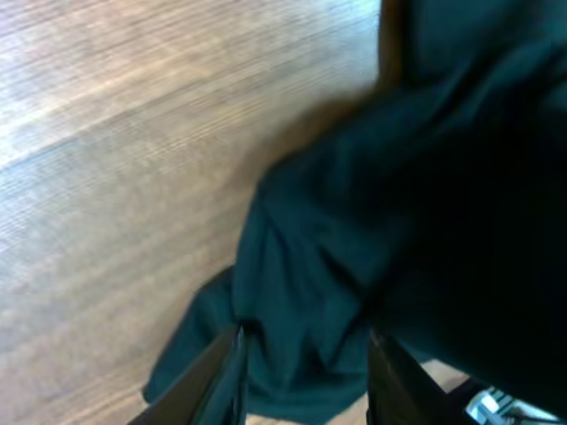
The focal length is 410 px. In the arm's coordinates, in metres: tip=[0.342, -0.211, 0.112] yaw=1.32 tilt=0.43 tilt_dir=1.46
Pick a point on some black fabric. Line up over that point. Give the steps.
Black fabric: pixel (494, 211)
Going straight down, the gripper lands at: (206, 178)
Error right in the image ~ 0.146 m
Error up in the image ~ -0.023 m
Image right, in the arm's axes = (cos(yaw), sin(yaw)) = (cos(1.32), sin(1.32)) = (0.248, 0.969)
Image up, in the arm's axes = (-sin(yaw), cos(yaw)) = (-0.969, 0.248)
Move = error right * image right + error up * image up = 0.146 * (0.248, 0.969) + (-0.023) * (-0.969, 0.248) = (0.058, 0.136) m
New position = tip + move = (0.342, -0.211) + (0.058, 0.136) = (0.400, -0.075) m
Distance to move = sqrt(0.058**2 + 0.136**2) = 0.148 m
Lined up before moving (within 0.02 m)? 0.148 >= 0.02, so no
